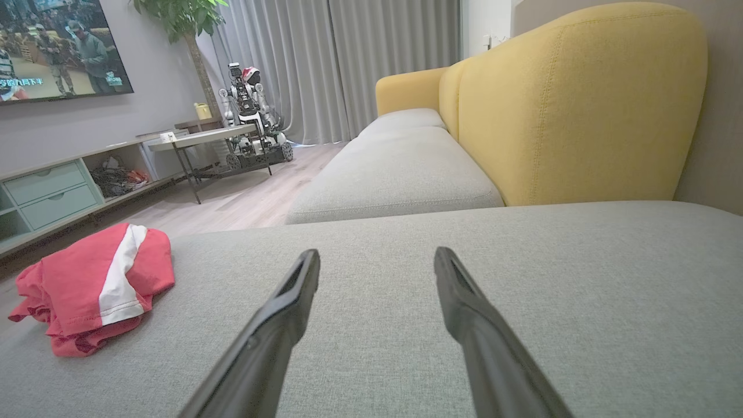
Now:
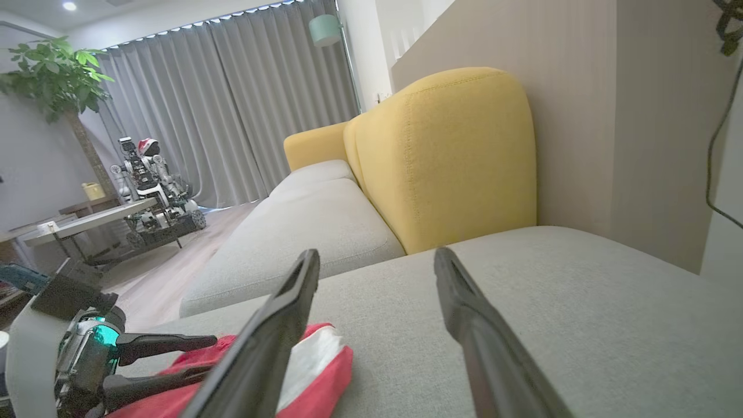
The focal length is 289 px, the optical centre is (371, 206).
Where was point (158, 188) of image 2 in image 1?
[256, 116]
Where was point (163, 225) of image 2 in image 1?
[258, 152]
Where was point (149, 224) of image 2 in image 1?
[245, 149]
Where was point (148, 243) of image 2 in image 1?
[243, 166]
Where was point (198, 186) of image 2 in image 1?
[289, 120]
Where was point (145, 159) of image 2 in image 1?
[248, 86]
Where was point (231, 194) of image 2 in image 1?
[317, 132]
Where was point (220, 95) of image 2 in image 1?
[319, 30]
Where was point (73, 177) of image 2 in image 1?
[187, 96]
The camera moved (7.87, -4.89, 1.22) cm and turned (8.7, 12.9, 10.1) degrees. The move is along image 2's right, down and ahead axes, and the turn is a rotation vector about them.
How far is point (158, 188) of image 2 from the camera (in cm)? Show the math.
Same point in image 1: (256, 116)
Lens distortion: small
With the camera's turn undone = (256, 116) rotated by (-8.7, -12.9, -10.1) degrees = (165, 183)
Shift in x = 165 − 158 = 7 px, too small to triangulate
Depth ≈ 230.7 cm
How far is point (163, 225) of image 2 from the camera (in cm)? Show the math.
Same point in image 1: (258, 152)
Lens distortion: small
With the camera's turn undone = (258, 152) rotated by (-8.7, -12.9, -10.1) degrees = (171, 222)
Shift in x = 171 − 163 = 8 px, too small to triangulate
Depth ≈ 240.4 cm
